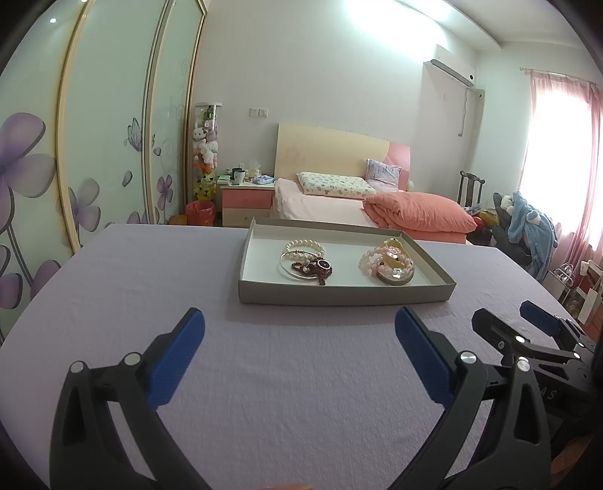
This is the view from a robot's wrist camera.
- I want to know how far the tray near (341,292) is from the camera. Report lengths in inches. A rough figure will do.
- 11 inches.
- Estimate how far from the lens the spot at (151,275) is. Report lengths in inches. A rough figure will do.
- 11 inches.
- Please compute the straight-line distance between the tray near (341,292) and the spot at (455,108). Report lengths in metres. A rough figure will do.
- 3.24 metres.
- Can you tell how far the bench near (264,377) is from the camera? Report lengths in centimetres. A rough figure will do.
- 19 centimetres.
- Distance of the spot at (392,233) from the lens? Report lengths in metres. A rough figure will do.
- 0.48 metres.
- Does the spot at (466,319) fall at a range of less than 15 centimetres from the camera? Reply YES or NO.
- NO.
